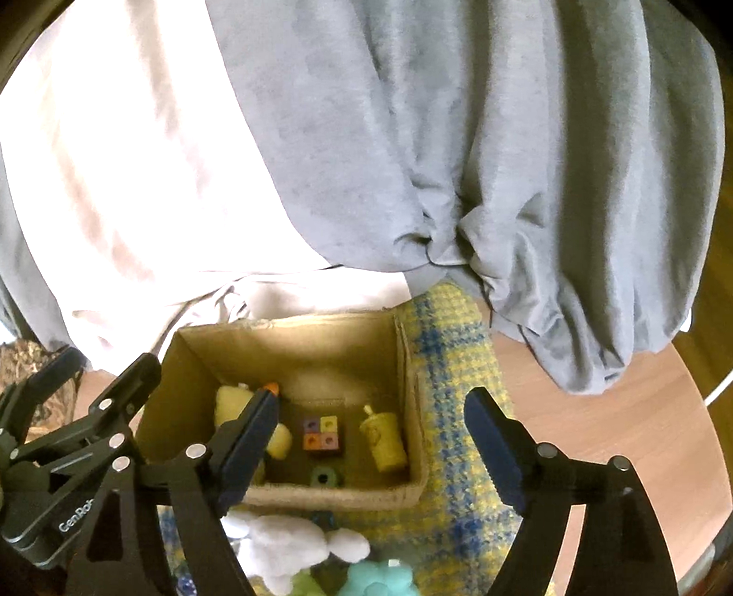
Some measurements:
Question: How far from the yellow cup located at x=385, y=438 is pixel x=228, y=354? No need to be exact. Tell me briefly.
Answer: ~0.19 m

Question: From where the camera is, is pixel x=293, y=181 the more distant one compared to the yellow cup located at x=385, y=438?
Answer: yes

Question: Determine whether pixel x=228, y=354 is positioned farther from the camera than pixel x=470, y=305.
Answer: no

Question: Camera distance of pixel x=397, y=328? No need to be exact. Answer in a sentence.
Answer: Its depth is about 0.24 m.

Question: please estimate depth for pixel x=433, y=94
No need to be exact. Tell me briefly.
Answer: 0.28 m, roughly.

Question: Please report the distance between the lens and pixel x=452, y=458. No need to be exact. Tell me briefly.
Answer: 0.28 m or so.

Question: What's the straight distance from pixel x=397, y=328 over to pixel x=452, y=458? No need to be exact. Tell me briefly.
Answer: About 0.17 m, straight-line.

